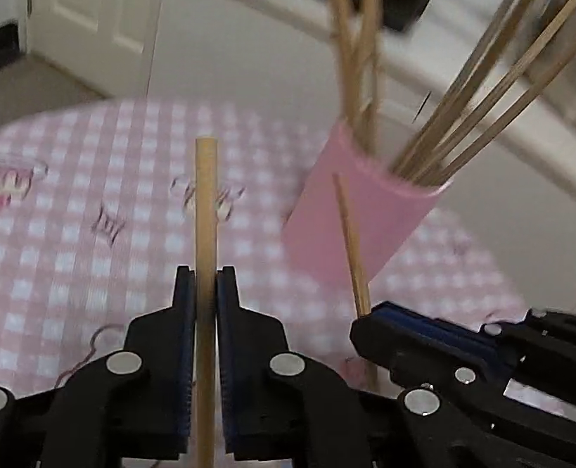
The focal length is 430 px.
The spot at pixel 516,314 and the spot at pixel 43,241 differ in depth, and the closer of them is the spot at pixel 43,241.
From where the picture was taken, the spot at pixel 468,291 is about 35.7 cm away.
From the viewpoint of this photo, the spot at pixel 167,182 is 32.2 cm away.
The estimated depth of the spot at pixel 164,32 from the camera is 55.0 cm.
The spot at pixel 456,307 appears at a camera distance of 34.1 cm.
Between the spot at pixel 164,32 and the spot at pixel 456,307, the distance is 51.0 cm.
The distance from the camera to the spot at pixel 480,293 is 35.9 cm.
